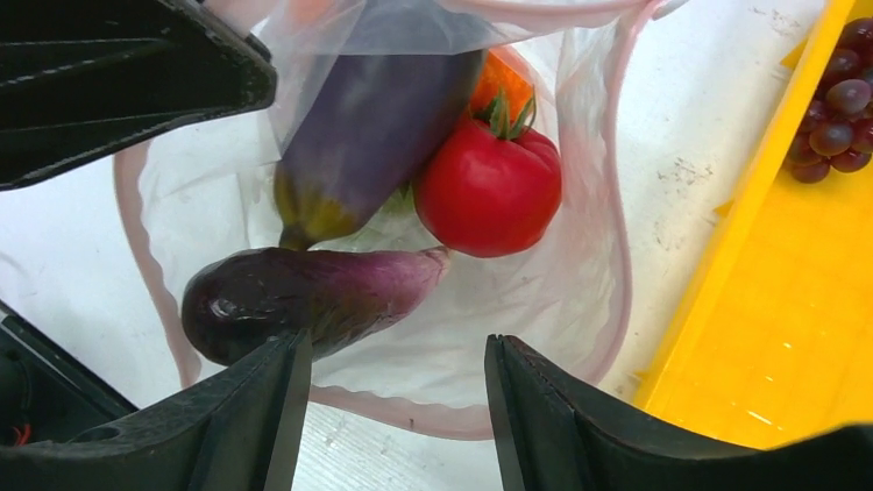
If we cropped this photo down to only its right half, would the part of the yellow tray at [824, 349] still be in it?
yes
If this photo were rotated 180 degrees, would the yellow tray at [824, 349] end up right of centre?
no
